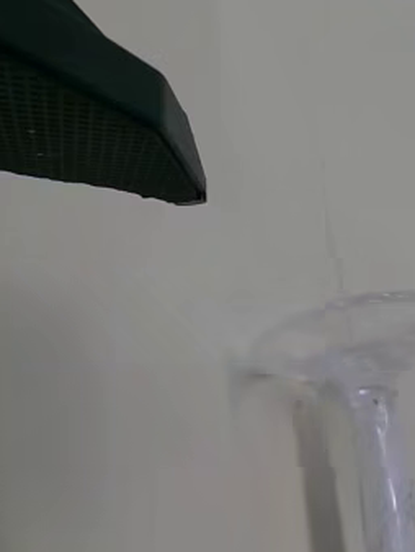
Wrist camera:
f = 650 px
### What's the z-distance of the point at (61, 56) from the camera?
65 mm.

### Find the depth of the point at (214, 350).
197 mm.

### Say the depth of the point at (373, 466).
191 mm.

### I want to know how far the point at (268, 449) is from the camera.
198 mm.

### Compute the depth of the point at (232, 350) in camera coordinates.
202 mm.

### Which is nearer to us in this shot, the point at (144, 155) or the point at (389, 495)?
The point at (144, 155).

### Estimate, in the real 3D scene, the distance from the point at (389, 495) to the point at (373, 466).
11 mm.

